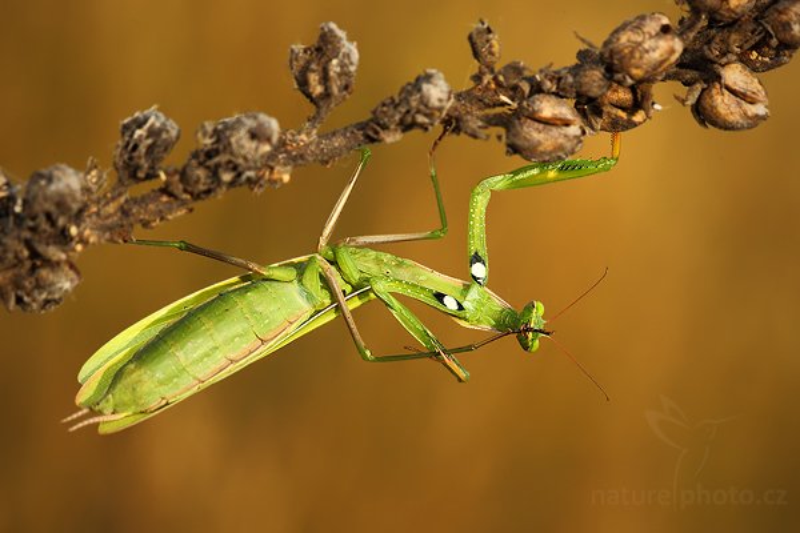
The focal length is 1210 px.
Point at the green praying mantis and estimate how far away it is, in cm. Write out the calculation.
Pixel: (308, 305)
Endpoints: (80, 381), (616, 161)
Size in the image = √((616 − 80)² + (381 − 161)²) = 579 px
True size ≈ 8.0 cm
Distance = focal length × true size ÷ size in the image = 1210 × 8.0 ÷ 579 = 16.7 cm
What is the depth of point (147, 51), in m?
0.20
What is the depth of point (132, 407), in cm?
15.7
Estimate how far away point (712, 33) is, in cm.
13.5
